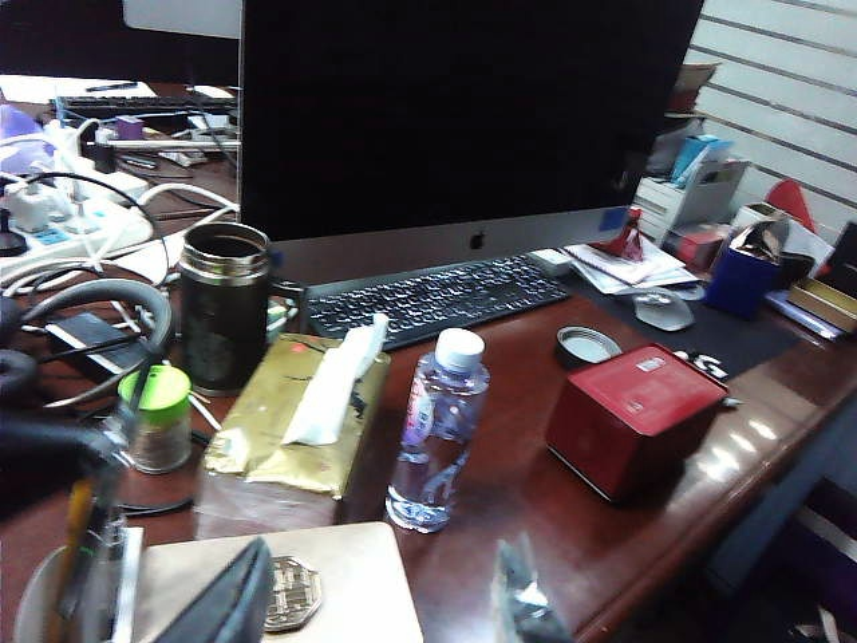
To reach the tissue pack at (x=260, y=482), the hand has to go left.
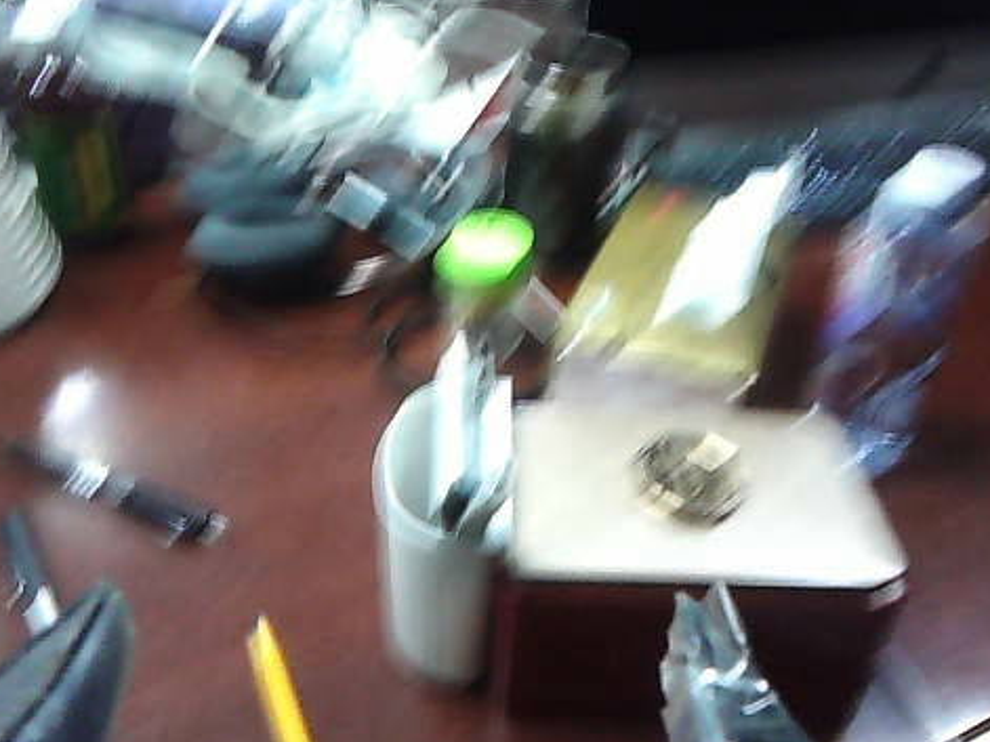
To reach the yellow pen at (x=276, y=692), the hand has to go left.
